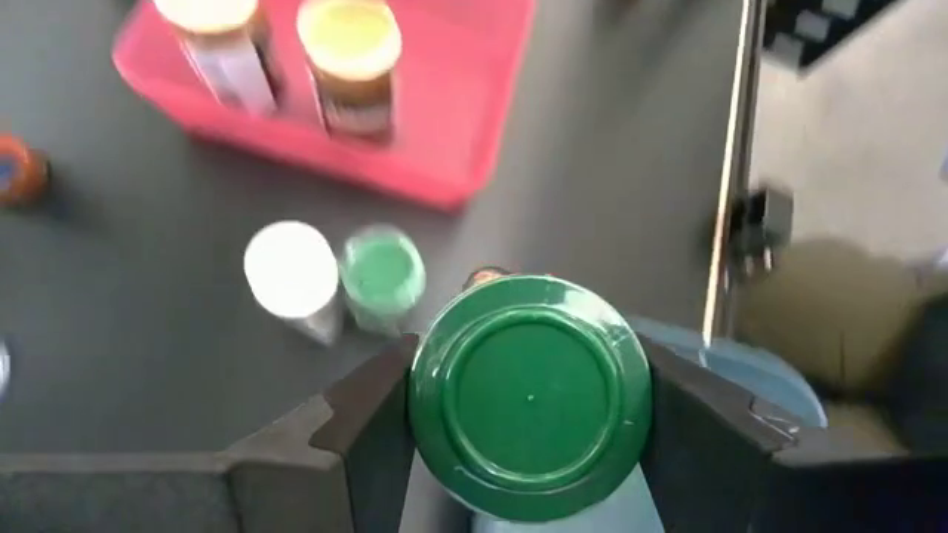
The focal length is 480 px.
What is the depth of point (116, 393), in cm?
31.9
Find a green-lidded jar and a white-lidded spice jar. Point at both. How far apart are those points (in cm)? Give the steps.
Green-lidded jar: pixel (379, 264), depth ≈ 26.4 cm
White-lidded spice jar: pixel (291, 268), depth ≈ 25.8 cm
Difference in the image plane ≈ 4.7 cm
Depth difference = 26.4 − 25.8 = 0.6 cm
Total distance = √(difference in the image plane² + depth difference²) = √(4.7² + 0.6²) = 4.7 cm
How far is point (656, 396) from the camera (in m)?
0.087
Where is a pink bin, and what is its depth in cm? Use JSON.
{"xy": [462, 34], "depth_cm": 43.3}
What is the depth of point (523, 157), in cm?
41.8
